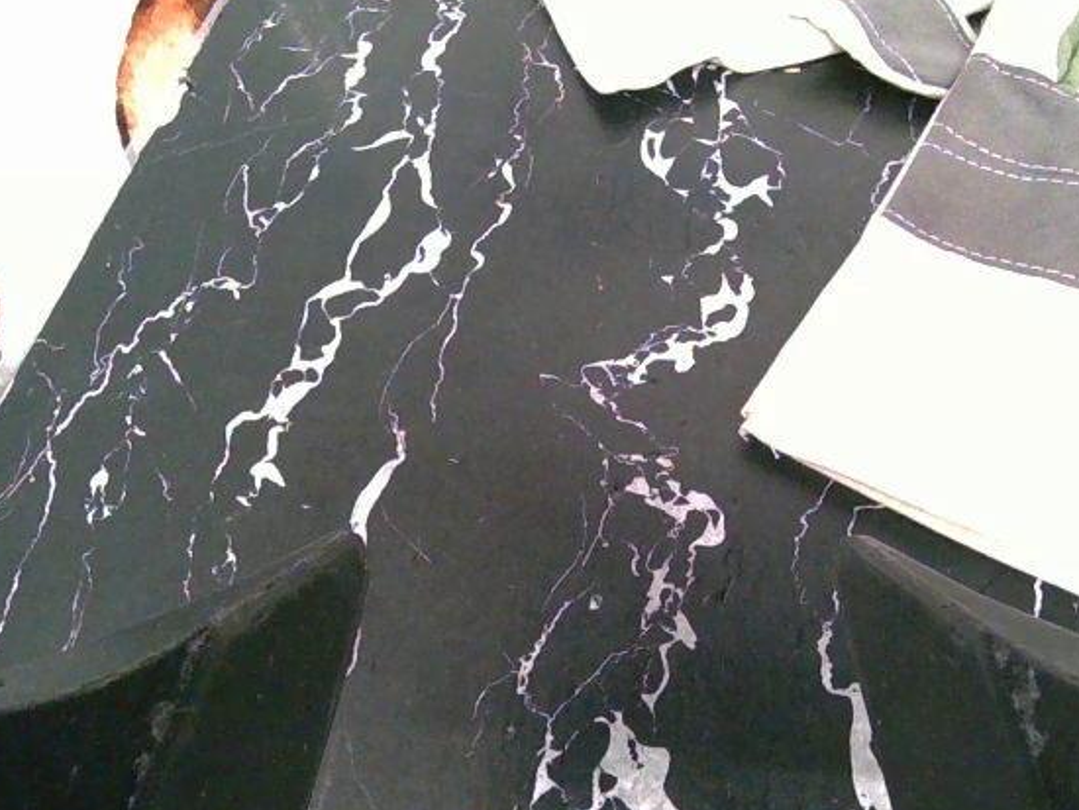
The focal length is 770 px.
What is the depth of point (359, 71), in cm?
32.4
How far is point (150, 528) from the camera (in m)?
0.235
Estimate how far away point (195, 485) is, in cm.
24.0
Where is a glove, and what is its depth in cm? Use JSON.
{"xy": [632, 34], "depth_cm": 29.3}
